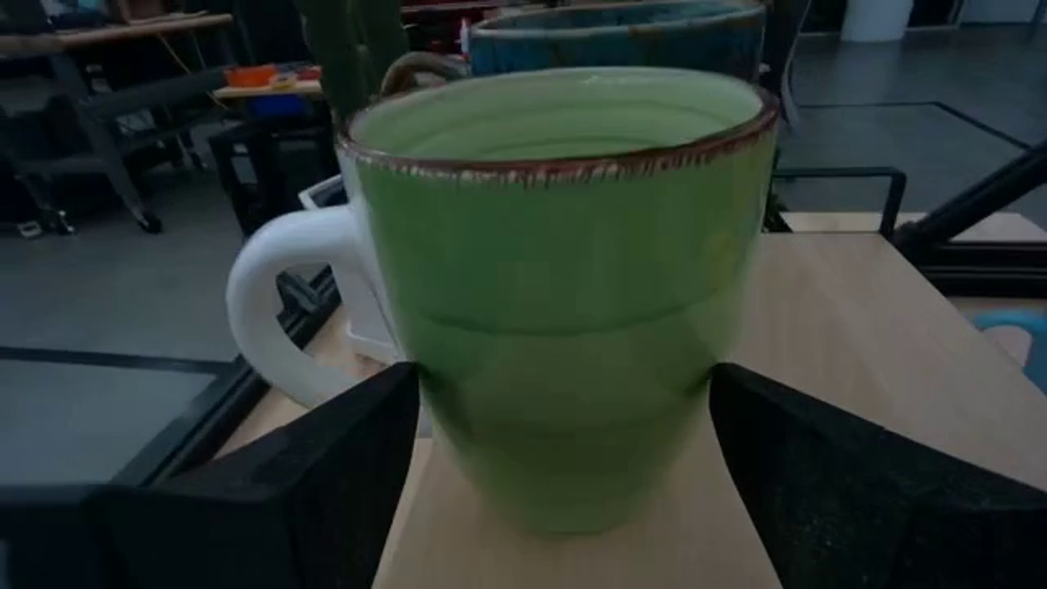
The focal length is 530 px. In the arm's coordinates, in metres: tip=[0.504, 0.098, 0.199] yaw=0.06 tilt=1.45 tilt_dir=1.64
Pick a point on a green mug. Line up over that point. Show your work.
Green mug: at (558, 215)
Spot straight below the gripper: (579, 475)
Error right in the image ≈ -0.002 m
Error up in the image ≈ -0.013 m (measured in the arm's xy plane; from this camera angle, the point appears above the landing spot)
Image right, in the arm's axes = (cos(yaw), sin(yaw)) = (cos(0.06), sin(0.06)) = (0.998, 0.060)
Image up, in the arm's axes = (-sin(yaw), cos(yaw)) = (-0.060, 0.998)
Move = error right × image right + error up × image up = -0.002 × (0.998, 0.060) + (-0.013) × (-0.060, 0.998) = (-0.001, -0.013) m
Goal = tip + move = (0.504, 0.098) + (-0.001, -0.013) = (0.503, 0.085) m
Length of the move = √((-0.001)² + (-0.013)²) = 0.013 m
Lined up before moving (within 0.02 m)? 0.013 < 0.02, so yes
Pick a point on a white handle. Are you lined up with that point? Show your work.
White handle: at (306, 238)
Spot straight below the gripper: (579, 475)
Error right in the image ≈ -0.053 m
Error up in the image ≈ 0.014 m
Image right, in the arm's axes = (cos(yaw), sin(yaw)) = (cos(0.06), sin(0.06)) = (0.998, 0.060)
Image up, in the arm's axes = (-sin(yaw), cos(yaw)) = (-0.060, 0.998)
Move = error right × image right + error up × image up = -0.053 × (0.998, 0.060) + 0.014 × (-0.060, 0.998) = (-0.054, 0.011) m
Goal = tip + move = (0.504, 0.098) + (-0.054, 0.011) = (0.450, 0.109) m
Length of the move = √((-0.054)² + 0.011²) = 0.055 m
Lined up (within 0.02 m)? 0.055 ≥ 0.02, so no
